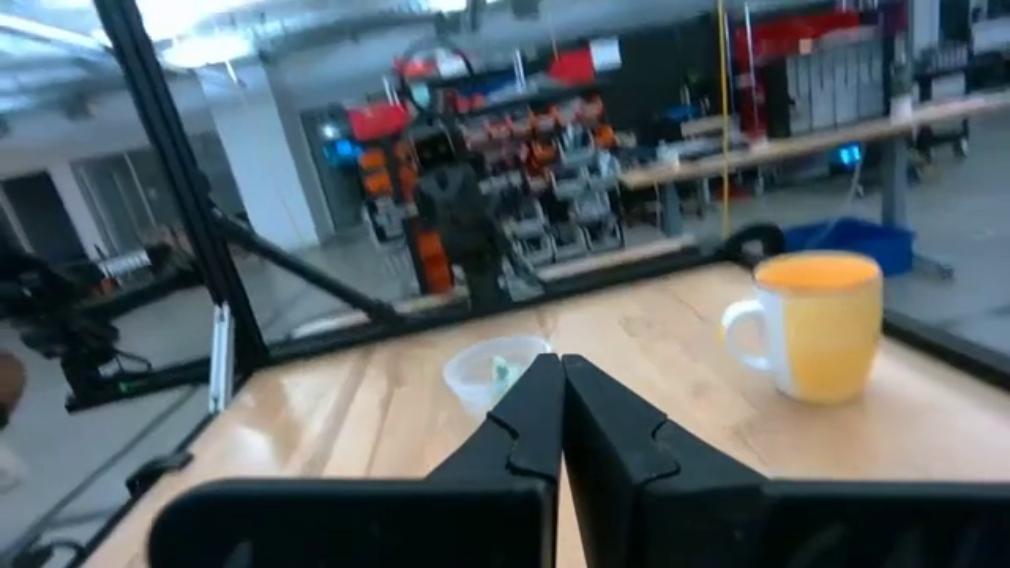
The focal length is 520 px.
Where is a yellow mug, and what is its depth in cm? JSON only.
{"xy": [818, 302], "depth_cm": 36.3}
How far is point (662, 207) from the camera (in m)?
2.904
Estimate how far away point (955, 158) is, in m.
3.923
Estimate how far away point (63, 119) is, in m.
4.348
